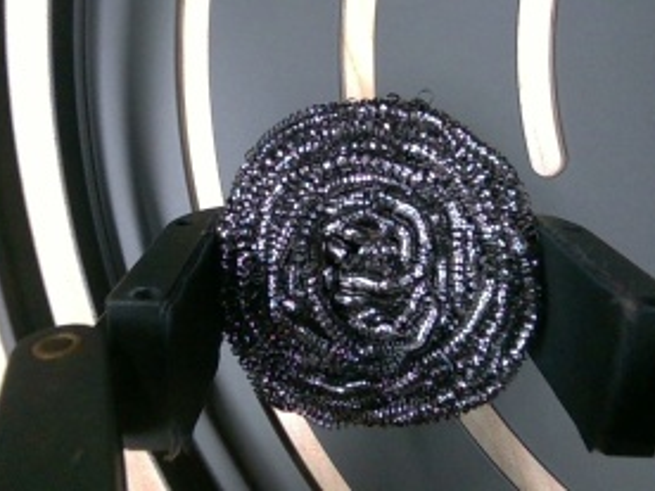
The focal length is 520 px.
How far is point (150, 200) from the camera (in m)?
0.13
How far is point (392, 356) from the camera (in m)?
0.08
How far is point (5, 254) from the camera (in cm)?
13.8
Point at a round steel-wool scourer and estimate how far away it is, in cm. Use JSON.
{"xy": [380, 295], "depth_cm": 7.8}
